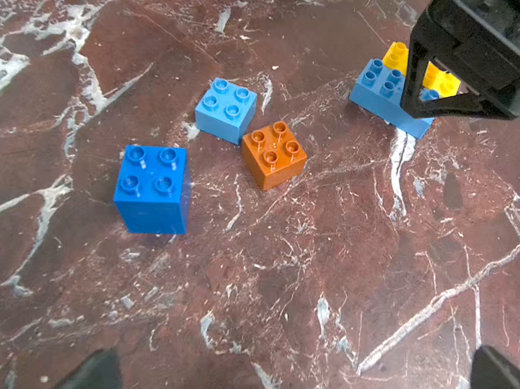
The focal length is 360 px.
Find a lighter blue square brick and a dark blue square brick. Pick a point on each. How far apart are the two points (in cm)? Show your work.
Lighter blue square brick: pixel (226, 109), depth ~ 23.9 cm
Dark blue square brick: pixel (153, 185), depth ~ 18.5 cm
Difference in the image plane ~ 5.1 cm
Depth difference = 23.9 - 18.5 = 5.4 cm
Distance = sqrt(difference in the image plane**2 + depth difference**2) = sqrt(5.1**2 + 5.4**2) = 7.4 cm
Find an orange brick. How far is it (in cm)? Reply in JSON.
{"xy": [273, 154], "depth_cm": 22.9}
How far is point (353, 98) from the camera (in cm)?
29.0
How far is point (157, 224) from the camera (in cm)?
20.2
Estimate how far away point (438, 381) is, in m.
0.194
